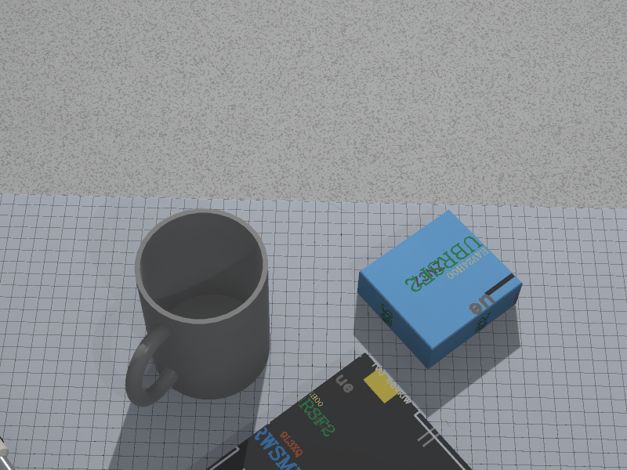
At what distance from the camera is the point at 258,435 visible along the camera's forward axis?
29.38 inches

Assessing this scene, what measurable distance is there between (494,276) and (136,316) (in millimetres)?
236

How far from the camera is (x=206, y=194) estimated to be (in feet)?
6.230

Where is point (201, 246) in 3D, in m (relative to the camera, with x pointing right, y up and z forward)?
(-0.070, -0.007, 0.768)

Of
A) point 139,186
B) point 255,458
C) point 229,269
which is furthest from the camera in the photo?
point 139,186

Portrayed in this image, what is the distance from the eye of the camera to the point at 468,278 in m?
0.802

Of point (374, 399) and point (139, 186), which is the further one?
point (139, 186)

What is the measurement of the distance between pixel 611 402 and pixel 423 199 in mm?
1123

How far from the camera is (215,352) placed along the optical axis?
73.0cm

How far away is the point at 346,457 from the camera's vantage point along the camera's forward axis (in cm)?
74.0

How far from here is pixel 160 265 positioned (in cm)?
76.0

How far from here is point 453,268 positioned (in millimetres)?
806

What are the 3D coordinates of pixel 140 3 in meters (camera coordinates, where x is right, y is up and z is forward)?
(-0.294, 0.394, 2.098)

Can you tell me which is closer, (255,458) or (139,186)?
(255,458)

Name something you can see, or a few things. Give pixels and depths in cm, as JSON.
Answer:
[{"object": "box", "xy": [438, 288], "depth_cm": 79.8}]

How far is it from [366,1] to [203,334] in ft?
4.860

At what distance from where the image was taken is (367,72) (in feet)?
6.659

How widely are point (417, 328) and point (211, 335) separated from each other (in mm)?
144
